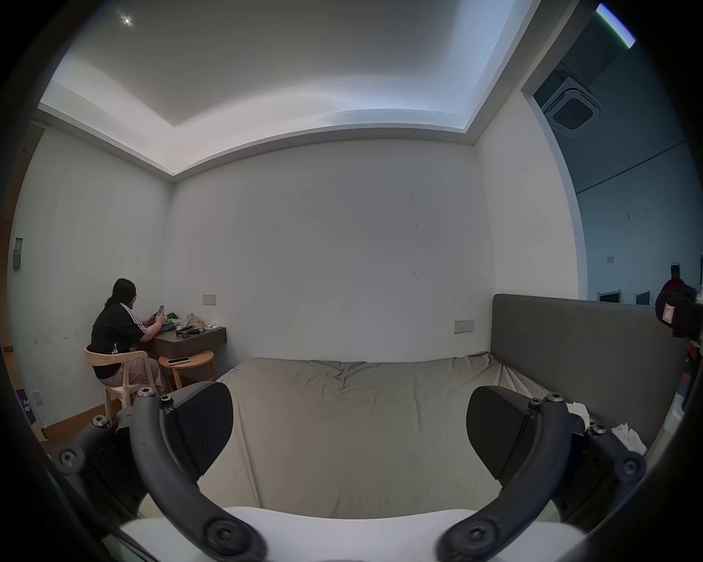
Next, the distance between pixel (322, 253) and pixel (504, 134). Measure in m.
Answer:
1.68 m
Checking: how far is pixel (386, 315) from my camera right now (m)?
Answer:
1.51 m
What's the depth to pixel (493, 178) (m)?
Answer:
1.29 m
